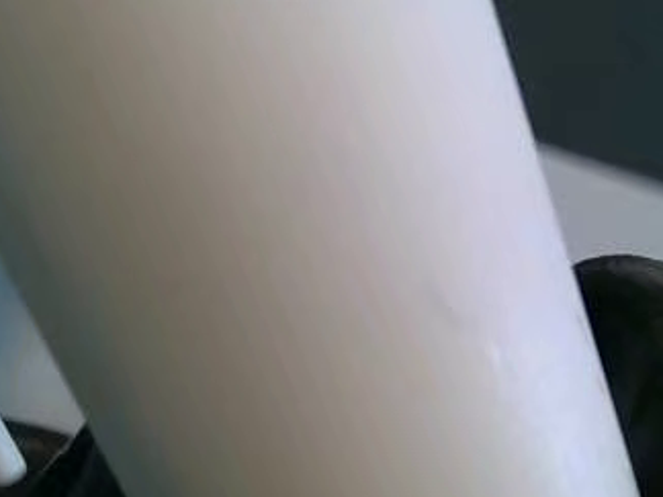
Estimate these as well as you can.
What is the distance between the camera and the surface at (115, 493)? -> 6.2 cm
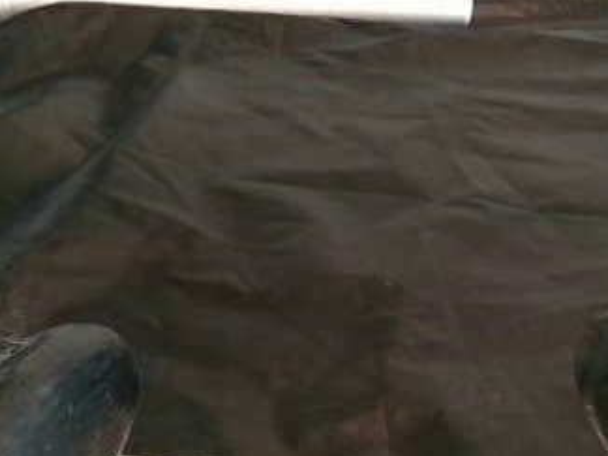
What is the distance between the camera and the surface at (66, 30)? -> 48.5 cm
